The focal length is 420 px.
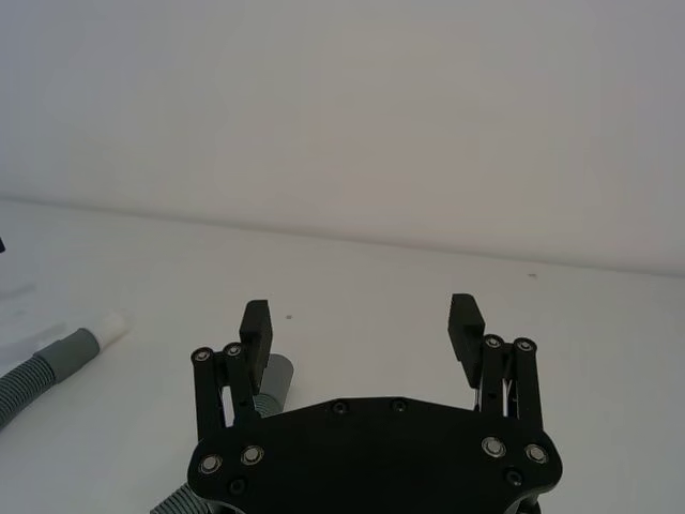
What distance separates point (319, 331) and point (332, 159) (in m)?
0.186

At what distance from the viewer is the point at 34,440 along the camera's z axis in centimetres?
26.1

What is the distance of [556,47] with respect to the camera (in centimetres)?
34.6

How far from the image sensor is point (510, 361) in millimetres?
142

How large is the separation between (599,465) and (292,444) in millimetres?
231

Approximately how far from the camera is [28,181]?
52.0cm

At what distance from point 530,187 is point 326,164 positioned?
0.205 meters

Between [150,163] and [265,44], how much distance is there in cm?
19.8

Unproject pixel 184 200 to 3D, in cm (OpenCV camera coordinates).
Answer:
(-19.1, -6.7, 50.2)

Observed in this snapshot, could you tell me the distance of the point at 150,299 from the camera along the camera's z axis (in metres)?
0.381

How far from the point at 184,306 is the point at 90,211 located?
0.248 meters

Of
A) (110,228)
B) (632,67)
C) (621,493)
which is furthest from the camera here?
(110,228)

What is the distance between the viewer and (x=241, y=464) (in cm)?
9.9

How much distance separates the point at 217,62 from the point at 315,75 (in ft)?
0.322

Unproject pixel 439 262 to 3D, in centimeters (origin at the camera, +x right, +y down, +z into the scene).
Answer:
(10.0, 0.6, 44.4)

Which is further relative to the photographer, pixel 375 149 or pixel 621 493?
pixel 375 149

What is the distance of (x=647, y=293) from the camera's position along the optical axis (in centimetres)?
39.7

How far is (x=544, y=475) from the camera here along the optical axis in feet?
0.311

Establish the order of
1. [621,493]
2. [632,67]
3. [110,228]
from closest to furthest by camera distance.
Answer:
1. [621,493]
2. [632,67]
3. [110,228]

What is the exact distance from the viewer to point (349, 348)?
1.096 feet

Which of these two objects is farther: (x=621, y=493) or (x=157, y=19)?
(x=157, y=19)

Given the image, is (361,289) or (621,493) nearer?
(621,493)

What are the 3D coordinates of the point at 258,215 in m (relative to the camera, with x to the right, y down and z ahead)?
(-0.101, -0.048, 0.494)
